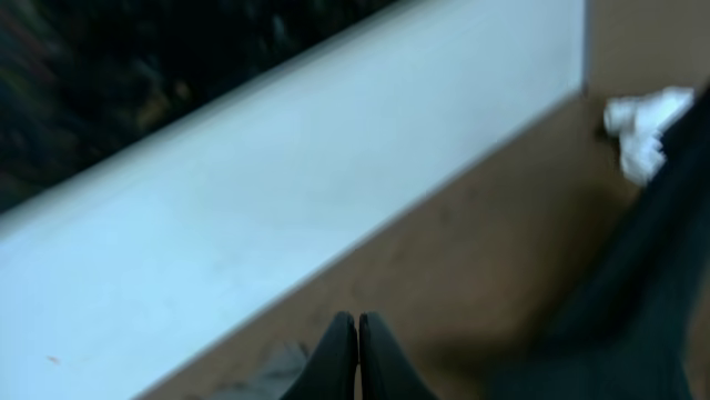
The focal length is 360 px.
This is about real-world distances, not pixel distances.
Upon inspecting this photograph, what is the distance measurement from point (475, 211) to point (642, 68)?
508 millimetres

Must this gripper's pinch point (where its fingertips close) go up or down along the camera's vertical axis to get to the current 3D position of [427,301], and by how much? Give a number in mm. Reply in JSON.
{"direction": "down", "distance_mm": 140}

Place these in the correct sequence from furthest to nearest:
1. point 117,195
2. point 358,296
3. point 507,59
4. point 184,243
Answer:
point 507,59
point 358,296
point 184,243
point 117,195

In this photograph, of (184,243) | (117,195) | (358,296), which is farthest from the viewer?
(358,296)

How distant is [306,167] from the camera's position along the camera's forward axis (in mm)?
651

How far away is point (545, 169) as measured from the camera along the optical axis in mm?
769

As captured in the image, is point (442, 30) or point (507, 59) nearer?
point (442, 30)

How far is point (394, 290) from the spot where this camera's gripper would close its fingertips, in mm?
586

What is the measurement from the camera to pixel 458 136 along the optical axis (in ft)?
2.656

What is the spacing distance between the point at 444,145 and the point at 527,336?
0.427m

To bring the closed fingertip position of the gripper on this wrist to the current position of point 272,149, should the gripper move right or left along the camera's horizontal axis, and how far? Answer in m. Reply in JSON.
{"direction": "left", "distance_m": 0.142}

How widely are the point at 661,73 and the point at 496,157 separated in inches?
14.85

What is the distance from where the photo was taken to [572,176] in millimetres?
730

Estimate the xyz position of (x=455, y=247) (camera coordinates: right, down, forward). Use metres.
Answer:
(0.187, 0.089, 0.690)

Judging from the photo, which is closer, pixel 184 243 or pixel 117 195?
pixel 117 195

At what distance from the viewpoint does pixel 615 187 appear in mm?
673

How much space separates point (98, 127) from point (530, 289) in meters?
0.751

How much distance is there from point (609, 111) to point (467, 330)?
59.5cm

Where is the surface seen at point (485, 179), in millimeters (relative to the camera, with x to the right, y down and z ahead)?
(286, -48, 807)

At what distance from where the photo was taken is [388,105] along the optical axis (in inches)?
26.97

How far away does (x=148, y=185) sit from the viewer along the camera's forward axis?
530 mm

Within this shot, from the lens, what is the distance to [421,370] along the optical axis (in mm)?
536

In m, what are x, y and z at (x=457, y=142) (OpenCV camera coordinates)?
(0.227, -0.131, 0.817)

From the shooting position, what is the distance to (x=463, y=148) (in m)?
0.835

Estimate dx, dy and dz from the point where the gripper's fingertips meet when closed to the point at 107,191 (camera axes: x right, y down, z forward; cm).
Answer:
(-35.6, -4.7, 41.3)

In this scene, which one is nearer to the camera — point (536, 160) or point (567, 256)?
point (567, 256)

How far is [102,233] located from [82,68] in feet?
0.867
